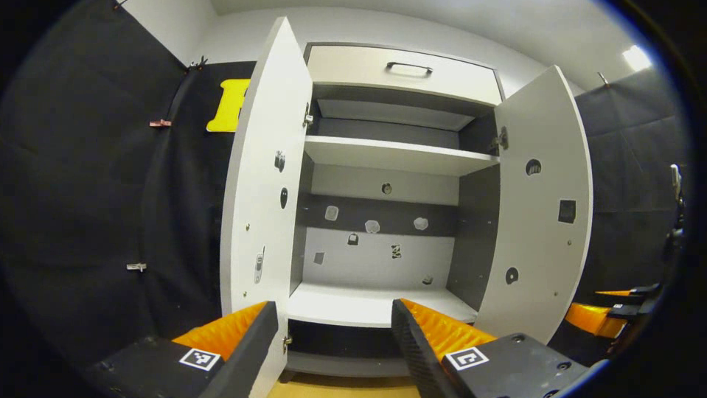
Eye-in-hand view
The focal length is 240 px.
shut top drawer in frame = true
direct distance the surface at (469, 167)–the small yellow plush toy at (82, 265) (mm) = small yellow plush toy not found
